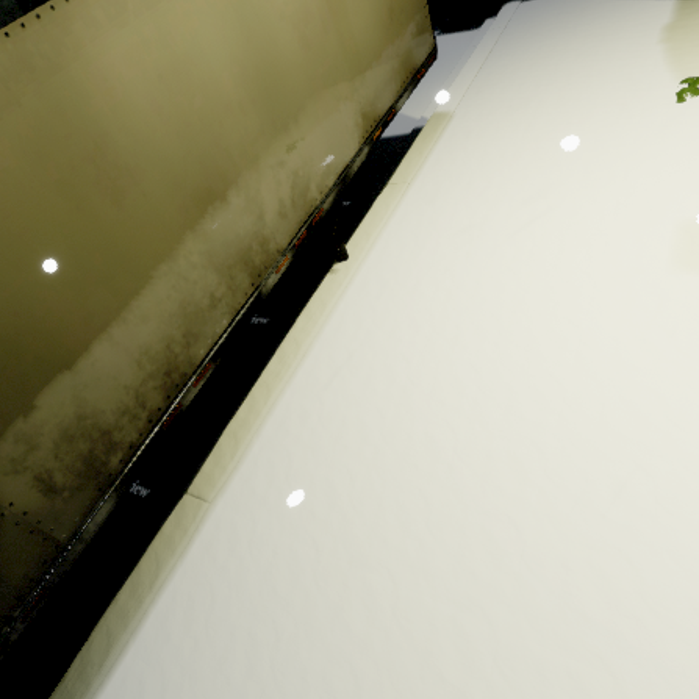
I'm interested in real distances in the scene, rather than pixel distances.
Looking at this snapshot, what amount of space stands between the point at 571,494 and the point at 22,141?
4101 mm

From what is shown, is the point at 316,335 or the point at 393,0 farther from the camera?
the point at 393,0

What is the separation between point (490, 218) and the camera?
594cm

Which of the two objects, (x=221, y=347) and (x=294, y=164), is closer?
(x=221, y=347)

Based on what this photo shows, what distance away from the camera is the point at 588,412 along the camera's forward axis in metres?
3.95

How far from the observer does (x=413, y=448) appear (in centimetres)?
418

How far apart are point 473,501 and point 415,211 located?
157 inches

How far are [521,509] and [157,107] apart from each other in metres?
3.80

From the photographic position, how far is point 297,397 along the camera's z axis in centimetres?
493

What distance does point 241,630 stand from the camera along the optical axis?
3.54 meters

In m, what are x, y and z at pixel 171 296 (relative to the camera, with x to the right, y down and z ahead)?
(-1.39, -0.41, 3.74)

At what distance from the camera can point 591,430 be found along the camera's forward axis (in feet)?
12.6

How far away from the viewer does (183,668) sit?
11.4 ft

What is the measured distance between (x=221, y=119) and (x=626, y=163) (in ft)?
14.5

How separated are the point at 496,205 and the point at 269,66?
3.03 m

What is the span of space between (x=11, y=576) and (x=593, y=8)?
1117 cm

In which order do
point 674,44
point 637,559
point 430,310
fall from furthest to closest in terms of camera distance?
1. point 674,44
2. point 430,310
3. point 637,559

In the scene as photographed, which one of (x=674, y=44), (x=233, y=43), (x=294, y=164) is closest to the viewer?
(x=233, y=43)

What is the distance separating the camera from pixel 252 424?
15.9ft

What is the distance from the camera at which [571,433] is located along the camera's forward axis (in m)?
3.87

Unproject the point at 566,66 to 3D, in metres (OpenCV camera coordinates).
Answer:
(3.14, -4.16, 7.87)

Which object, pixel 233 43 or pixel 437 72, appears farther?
pixel 437 72

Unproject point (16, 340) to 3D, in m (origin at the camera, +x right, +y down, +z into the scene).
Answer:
(-1.99, -0.06, 2.77)
